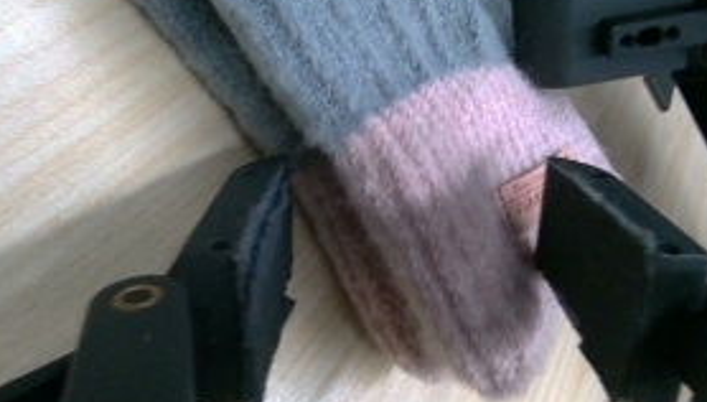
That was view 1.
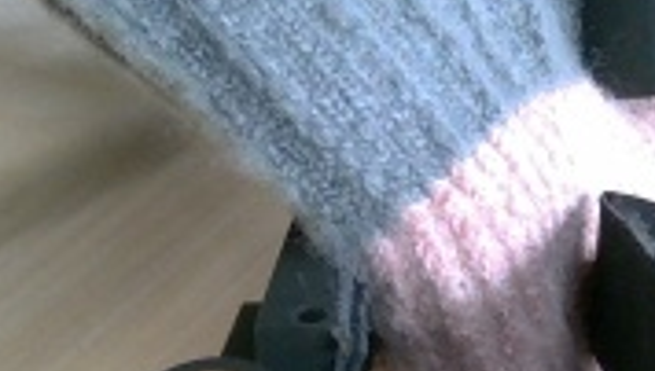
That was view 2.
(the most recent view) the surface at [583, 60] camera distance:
10.9 centimetres
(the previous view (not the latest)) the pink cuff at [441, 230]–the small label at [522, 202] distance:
2.3 centimetres
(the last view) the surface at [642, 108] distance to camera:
11.9 centimetres
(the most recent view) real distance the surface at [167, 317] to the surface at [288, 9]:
10.1 centimetres
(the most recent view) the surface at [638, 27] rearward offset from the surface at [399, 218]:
2.4 centimetres
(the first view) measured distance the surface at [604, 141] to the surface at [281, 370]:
16.6 centimetres
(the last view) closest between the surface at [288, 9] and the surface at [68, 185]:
The surface at [288, 9]
